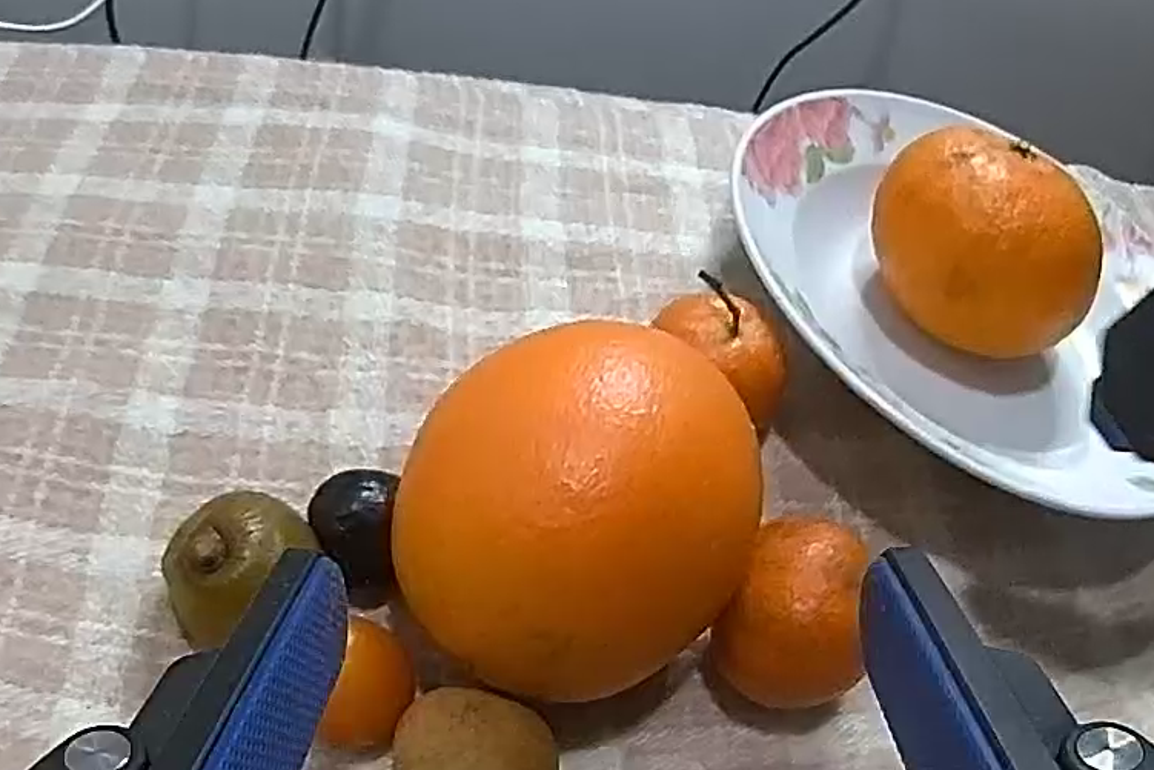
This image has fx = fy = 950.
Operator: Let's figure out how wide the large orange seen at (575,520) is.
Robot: 2.7 in
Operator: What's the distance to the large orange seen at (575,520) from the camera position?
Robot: 5.7 in
